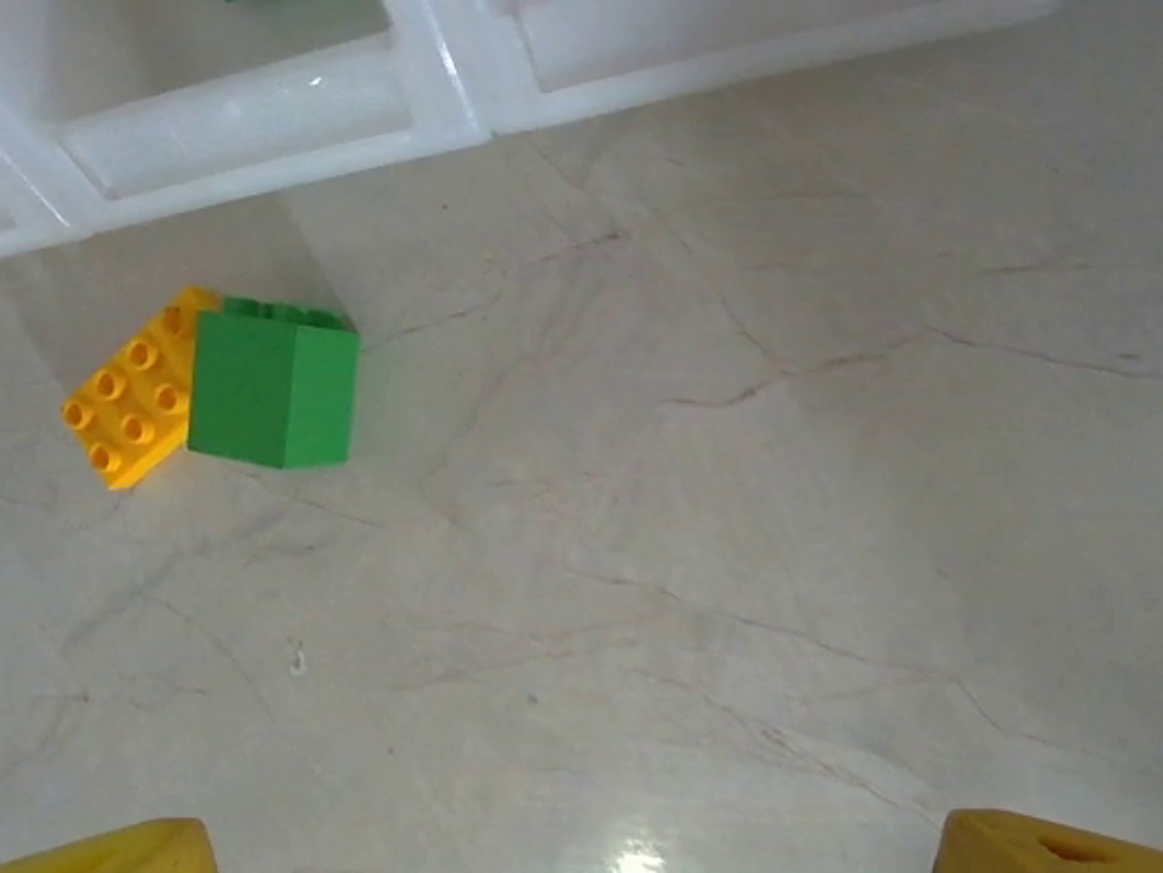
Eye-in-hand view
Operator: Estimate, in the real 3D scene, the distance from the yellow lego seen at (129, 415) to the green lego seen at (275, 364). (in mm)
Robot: 69 mm.
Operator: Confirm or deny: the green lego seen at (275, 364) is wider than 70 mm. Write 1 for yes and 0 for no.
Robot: 0
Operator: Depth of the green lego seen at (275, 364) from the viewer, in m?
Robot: 0.226 m.
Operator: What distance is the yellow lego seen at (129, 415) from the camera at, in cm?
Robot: 26.3 cm.
